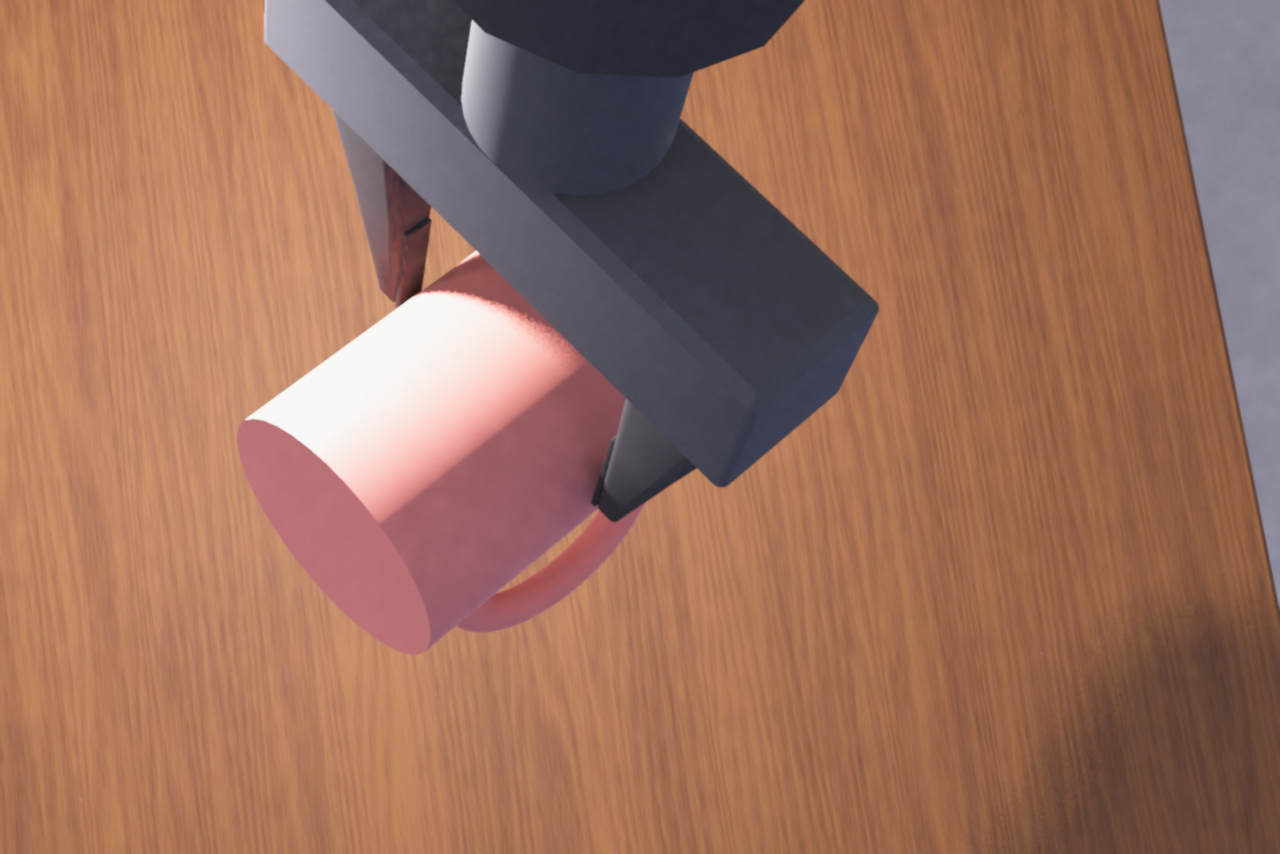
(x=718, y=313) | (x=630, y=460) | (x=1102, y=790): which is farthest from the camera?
(x=1102, y=790)

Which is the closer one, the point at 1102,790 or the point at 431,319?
the point at 431,319

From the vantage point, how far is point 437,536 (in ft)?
1.686

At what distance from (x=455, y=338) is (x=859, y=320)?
4.92 inches

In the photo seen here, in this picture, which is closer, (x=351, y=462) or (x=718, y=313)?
(x=718, y=313)

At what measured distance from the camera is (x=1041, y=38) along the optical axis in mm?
856

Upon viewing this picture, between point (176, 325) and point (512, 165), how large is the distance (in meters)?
0.429

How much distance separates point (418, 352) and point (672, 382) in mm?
103

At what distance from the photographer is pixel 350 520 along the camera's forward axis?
0.520 metres

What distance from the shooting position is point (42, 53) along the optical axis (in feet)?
2.797

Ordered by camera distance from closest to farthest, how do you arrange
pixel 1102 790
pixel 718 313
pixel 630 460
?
1. pixel 718 313
2. pixel 630 460
3. pixel 1102 790

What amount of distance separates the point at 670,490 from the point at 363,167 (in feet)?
1.080

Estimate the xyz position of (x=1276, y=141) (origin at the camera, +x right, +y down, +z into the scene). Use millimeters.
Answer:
(448, -201, 1571)

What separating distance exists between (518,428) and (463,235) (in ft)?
0.216

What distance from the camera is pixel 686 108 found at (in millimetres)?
851

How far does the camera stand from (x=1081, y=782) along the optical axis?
2.658ft

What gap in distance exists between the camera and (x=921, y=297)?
0.839 metres

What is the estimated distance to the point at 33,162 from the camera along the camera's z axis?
0.846 meters

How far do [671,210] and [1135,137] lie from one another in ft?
1.481

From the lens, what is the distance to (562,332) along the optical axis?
1.532ft

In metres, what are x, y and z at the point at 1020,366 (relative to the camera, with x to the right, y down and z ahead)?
(0.143, -0.023, 0.835)

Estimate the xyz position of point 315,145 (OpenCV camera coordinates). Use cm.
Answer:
(-12.3, -10.7, 84.7)
